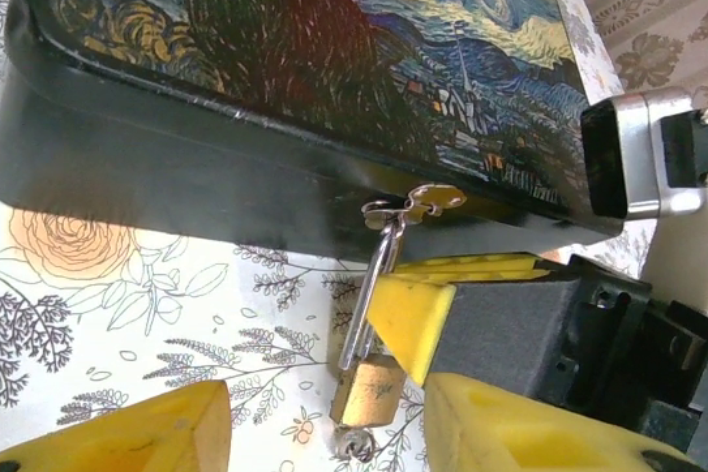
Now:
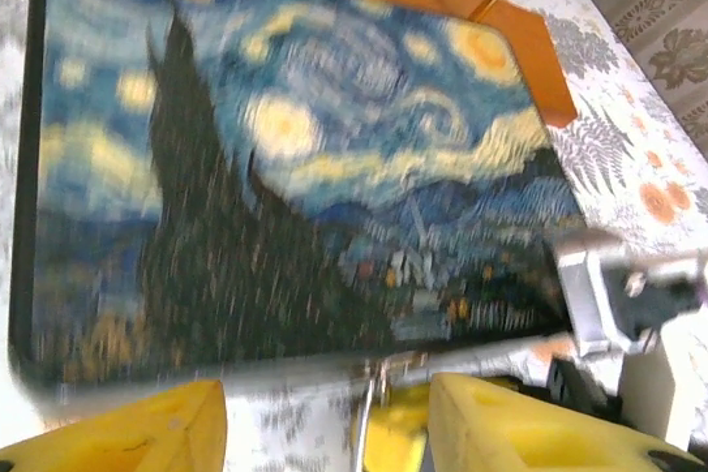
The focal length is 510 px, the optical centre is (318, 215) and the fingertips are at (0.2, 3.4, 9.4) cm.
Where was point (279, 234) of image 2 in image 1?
[335, 15]
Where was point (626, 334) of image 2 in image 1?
[684, 186]
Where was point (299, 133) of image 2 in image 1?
out of view
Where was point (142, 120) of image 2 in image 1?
out of view
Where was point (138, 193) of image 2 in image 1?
out of view
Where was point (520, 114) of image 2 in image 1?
[552, 23]
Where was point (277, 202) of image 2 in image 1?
out of view
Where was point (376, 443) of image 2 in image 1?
[389, 300]
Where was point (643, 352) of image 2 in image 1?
[697, 209]
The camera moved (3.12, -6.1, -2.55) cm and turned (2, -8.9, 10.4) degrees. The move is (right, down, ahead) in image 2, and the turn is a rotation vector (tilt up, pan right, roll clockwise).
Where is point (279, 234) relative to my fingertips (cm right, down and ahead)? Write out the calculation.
Same point in image 1: (335, 15)
Lens distortion: small
With the camera's turn undone = (335, 15) rotated by (-2, 8.9, -10.4) degrees = (379, 26)
Disparity in y = 26 - 234 = -208 px
Pixels from centre = 26 - 215 = -189 px
Depth = (focal length * move down - pixels from centre * move ahead) / disparity = (510 * (-6.1) - (-189) * (-2.55)) / (-208) = (-3111 - 481.95) / (-208) = -3592.95 / (-208) = 17.3 cm
Right of the camera = (x - centre x) * depth / focal length = (279 - 318) * 17.3 / 510 = -1.3 cm
Down from the camera = (y - centre y) * depth / focal length = (234 - 215) * 17.3 / 510 = 0.6 cm
Offset = (right, down, depth) - fingertips = (-1.3, 0.6, 17.3) - (0.2, 3.4, 9.4) = (-1.5, -2.8, 7.9) cm
Between the fingers? no
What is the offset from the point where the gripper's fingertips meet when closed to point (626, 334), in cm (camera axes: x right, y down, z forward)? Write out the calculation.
Same point in image 1: (684, 186)
Lens distortion: small
With the camera's turn undone = (684, 186) rotated by (-2, 8.9, -10.4) degrees = (806, 119)
Disparity in y = 119 - 334 = -215 px
Pixels from centre = 119 - 215 = -96 px
Depth = (focal length * move down - pixels from centre * move ahead) / disparity = (510 * (-6.1) - (-96) * (-2.55)) / (-215) = (-3111 - 244.8) / (-215) = -3355.8 / (-215) = 15.6 cm
Right of the camera = (x - centre x) * depth / focal length = (626 - 318) * 15.6 / 510 = 9.4 cm
Down from the camera = (y - centre y) * depth / focal length = (334 - 215) * 15.6 / 510 = 3.6 cm
Offset = (right, down, depth) - fingertips = (9.4, 3.6, 15.6) - (0.2, 3.4, 9.4) = (9.2, 0.2, 6.2) cm
Between the fingers? no
